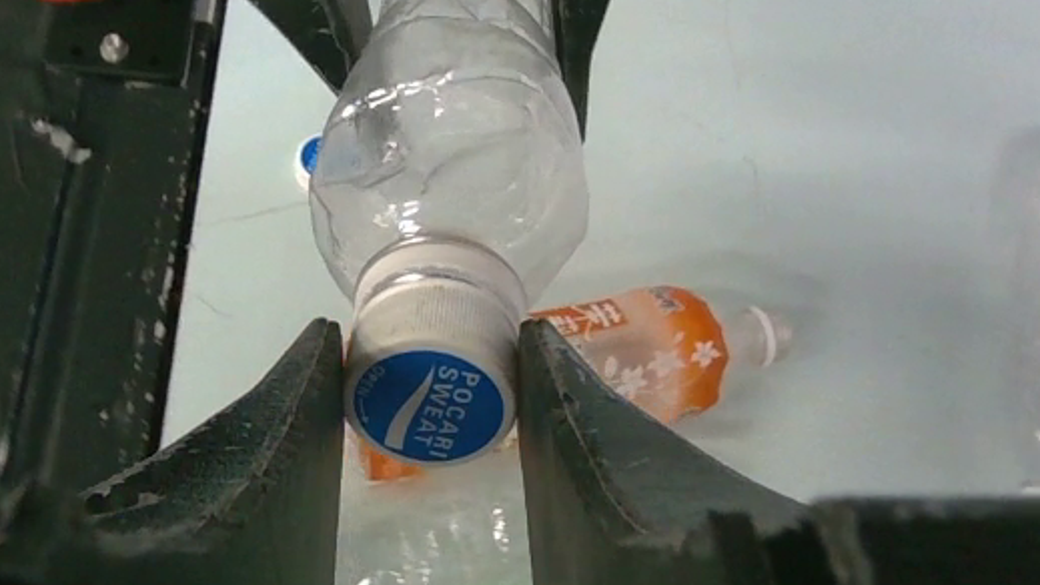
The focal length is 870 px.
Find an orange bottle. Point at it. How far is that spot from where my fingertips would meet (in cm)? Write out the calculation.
Where the fingertips would meet: pixel (431, 335), depth ≈ 14.9 cm
Orange bottle: pixel (650, 335), depth ≈ 38.8 cm
Ahead = object depth - fingertip depth = 38.8 - 14.9 = 23.9 cm
Right of the fingertips ≈ 9.7 cm
Down from the fingertips ≈ 2.9 cm
Distance = √(ahead² + right² + down²) = √(23.9² + 9.7² + 2.9²) = 26.0 cm
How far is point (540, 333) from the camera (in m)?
0.132
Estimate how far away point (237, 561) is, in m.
0.071
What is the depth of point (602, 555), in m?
0.070
